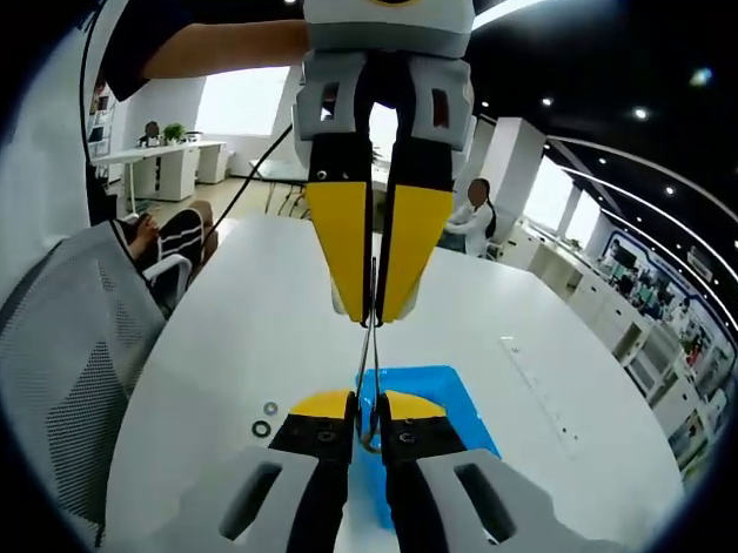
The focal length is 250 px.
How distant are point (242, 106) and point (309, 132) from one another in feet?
16.045

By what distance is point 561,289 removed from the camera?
8.649ft

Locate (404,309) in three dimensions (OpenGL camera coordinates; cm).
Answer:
(1.2, -1.1, -8.2)

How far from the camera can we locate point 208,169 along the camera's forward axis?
3.189 metres

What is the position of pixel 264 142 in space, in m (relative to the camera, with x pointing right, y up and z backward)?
(-1.839, 2.382, -3.674)

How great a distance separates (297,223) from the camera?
68.3 cm

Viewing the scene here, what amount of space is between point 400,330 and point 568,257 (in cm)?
328.7

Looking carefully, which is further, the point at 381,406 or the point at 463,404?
the point at 463,404

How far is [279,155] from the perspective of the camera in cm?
368.9

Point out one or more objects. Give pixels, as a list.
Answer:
- thin metal tweezers (370,344)

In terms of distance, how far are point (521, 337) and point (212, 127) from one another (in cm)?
518.5

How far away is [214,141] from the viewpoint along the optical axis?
3255mm

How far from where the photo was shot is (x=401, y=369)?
0.816ft

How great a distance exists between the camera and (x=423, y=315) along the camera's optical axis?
45.2cm

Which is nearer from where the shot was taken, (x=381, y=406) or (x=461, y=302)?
(x=381, y=406)

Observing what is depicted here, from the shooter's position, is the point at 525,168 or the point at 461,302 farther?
the point at 525,168

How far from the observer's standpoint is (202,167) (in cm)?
312.9

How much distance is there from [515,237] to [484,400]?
339.7 cm
